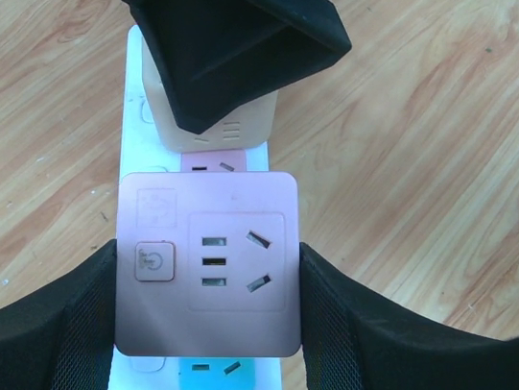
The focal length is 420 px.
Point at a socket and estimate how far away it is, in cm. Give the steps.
Location: (220, 311)
Edges: (207, 171), (207, 356)
Size in the image = 356 - 171 = 185 px
Physical size ≈ 5.7 cm
Depth = focal length · physical size / size in the image = 420 · 5.7 / 185 = 12.9 cm
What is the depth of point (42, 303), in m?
0.090
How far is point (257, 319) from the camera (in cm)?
12.4
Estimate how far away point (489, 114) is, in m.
0.256
